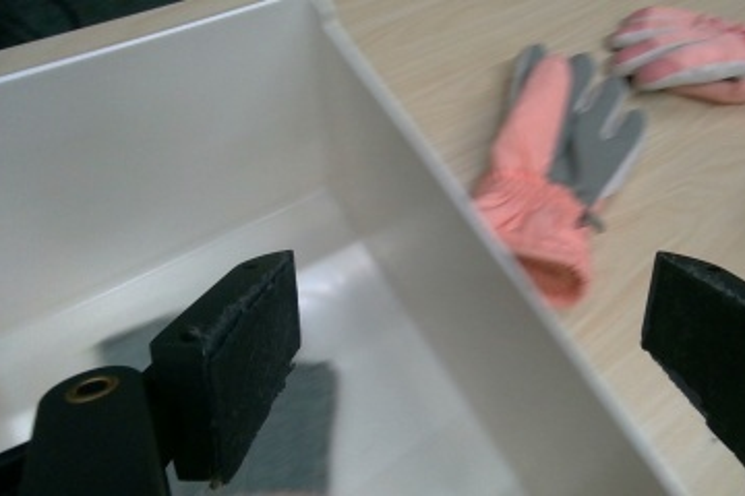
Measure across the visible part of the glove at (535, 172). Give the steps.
Actual size ≈ 7.9 cm
Edges: (490, 161), (601, 189)
Apparent size = √((601 - 490)² + (189 - 161)²) = 114 px
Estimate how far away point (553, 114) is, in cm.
30.8
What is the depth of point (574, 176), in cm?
30.2
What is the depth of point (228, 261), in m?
0.28
